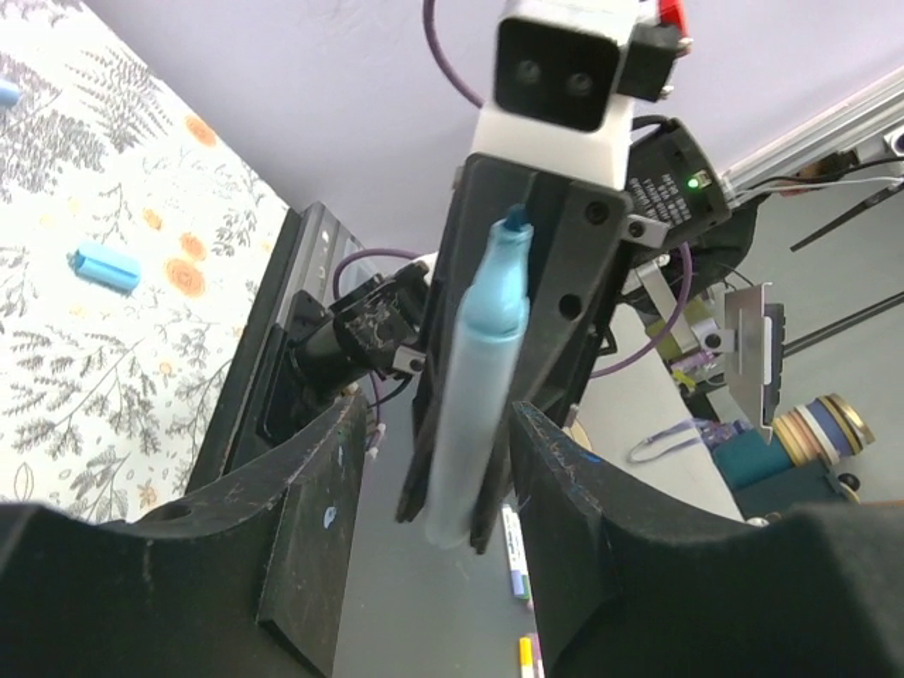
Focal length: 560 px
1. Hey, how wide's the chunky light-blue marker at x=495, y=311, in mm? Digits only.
15
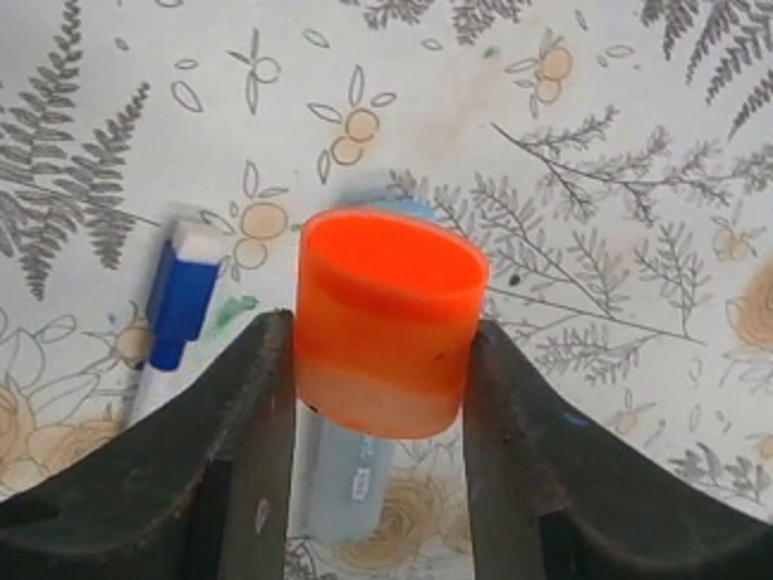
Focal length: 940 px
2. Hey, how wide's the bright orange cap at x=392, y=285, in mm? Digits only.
26
